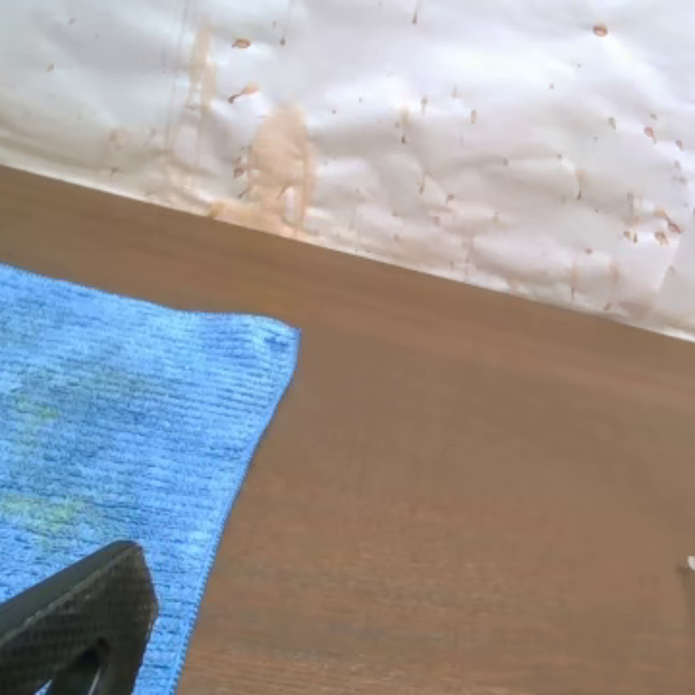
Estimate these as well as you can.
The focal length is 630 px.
1. Depth estimate for the blue cloth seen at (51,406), please. Report lengths in mm. Write numbers in words.
three hundred thirty-six millimetres
2. how much do we shift the wrist sideways to center the fingers on the blue cloth
Report lengths in mm. Write numbers in words.
two hundred twenty-one millimetres left
